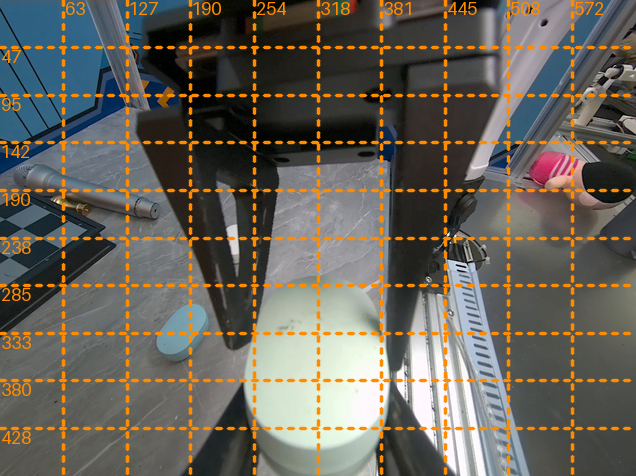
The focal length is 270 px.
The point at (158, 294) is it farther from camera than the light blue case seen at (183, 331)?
Yes.
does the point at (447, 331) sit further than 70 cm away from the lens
No.
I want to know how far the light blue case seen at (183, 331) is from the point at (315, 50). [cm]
31.4 cm
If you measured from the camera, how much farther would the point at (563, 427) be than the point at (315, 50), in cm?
Depth difference is 23.9 cm.
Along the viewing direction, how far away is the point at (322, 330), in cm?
Looks like 8.1 cm.
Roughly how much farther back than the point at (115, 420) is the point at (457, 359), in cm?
by 7.7 cm
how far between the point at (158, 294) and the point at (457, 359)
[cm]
Close to 39.8 cm.
